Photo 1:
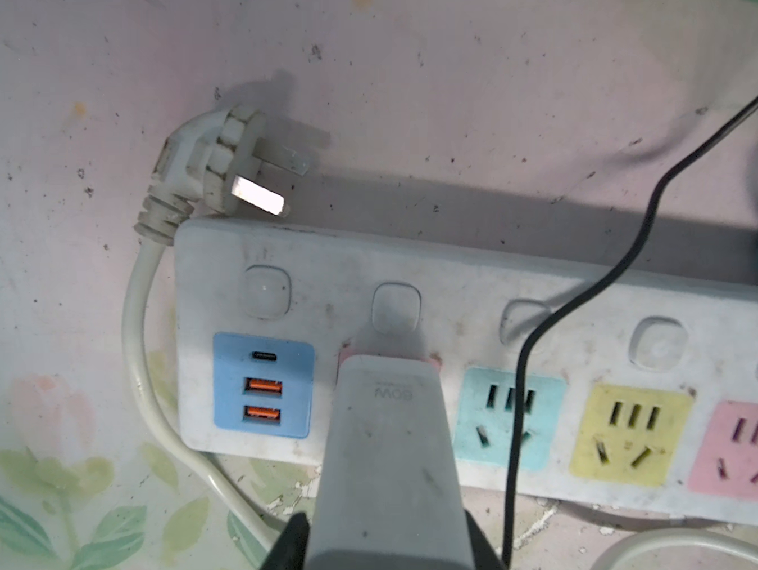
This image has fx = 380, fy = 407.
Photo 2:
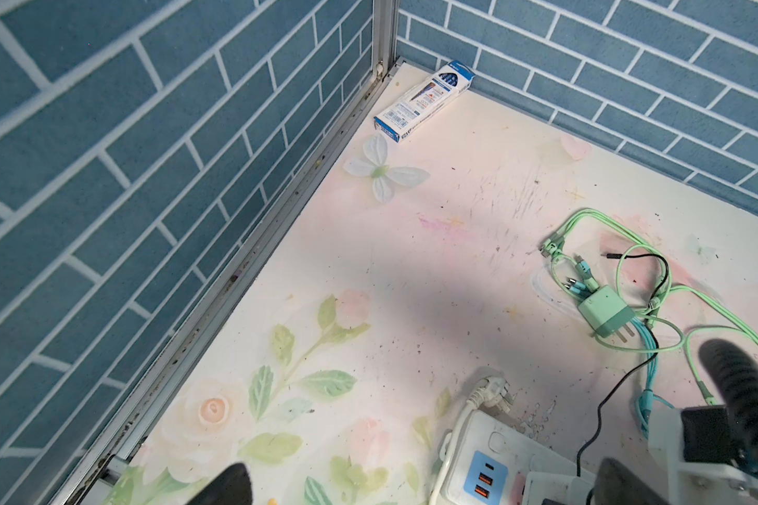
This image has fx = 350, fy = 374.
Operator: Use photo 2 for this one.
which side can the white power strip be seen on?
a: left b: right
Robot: b: right
